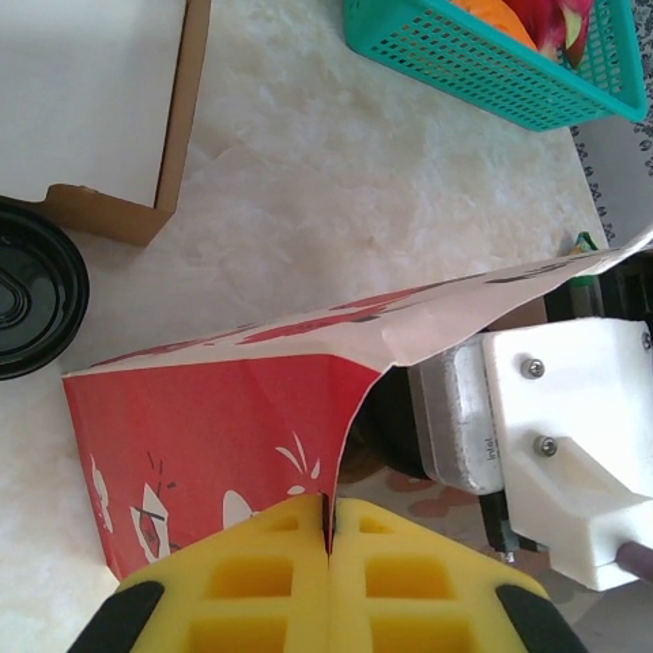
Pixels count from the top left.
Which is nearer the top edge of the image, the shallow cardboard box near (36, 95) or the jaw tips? the shallow cardboard box near (36, 95)
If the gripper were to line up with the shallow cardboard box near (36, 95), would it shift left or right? left
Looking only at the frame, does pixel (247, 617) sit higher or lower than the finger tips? lower
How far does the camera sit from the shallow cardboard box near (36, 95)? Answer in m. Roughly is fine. 0.31m
